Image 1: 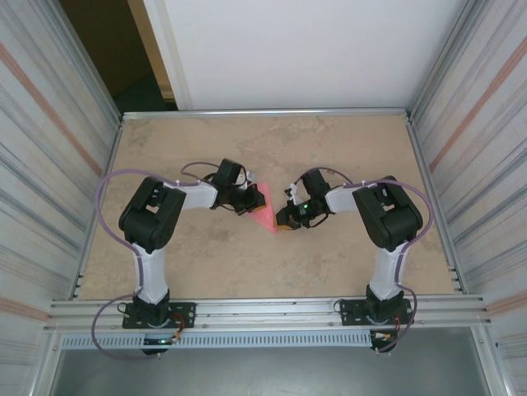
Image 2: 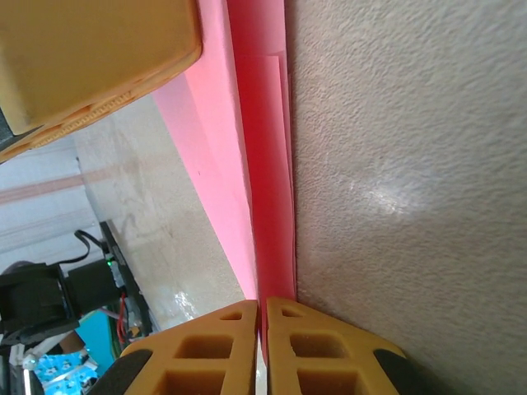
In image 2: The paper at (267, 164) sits 8 cm from the camera.
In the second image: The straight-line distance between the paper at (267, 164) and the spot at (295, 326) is 4 cm.
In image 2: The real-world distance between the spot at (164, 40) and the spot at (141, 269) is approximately 31 cm.
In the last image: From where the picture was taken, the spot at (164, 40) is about 6 cm away.
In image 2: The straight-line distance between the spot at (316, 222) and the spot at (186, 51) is 5 cm.
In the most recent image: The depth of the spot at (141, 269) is 33 cm.
